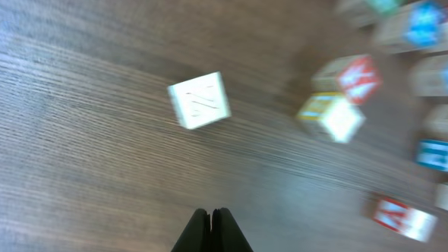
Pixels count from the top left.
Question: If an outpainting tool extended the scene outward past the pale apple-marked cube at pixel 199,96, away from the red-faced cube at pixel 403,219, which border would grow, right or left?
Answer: Left

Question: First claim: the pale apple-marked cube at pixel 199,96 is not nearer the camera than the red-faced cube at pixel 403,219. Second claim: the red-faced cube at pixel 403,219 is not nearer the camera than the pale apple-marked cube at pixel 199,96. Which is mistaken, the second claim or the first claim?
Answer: The first claim

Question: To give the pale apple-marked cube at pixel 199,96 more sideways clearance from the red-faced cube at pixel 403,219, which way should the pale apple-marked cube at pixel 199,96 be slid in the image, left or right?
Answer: Left

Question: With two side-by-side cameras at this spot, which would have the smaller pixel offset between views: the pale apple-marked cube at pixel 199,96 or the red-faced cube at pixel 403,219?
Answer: The red-faced cube

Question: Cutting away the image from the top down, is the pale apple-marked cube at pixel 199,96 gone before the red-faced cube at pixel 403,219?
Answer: Yes

